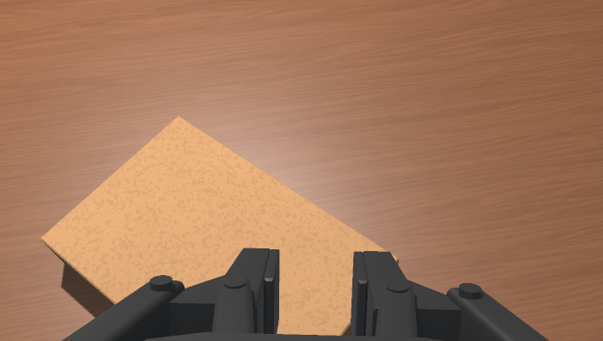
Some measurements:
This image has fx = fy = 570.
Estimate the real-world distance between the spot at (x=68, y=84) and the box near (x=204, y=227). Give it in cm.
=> 18.3
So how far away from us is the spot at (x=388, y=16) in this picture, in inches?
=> 16.8
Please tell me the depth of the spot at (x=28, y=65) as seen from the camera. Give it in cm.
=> 42.1
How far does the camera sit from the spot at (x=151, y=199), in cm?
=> 31.2
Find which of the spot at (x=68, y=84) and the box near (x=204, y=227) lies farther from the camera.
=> spot at (x=68, y=84)
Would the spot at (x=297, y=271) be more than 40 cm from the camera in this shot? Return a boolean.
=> false
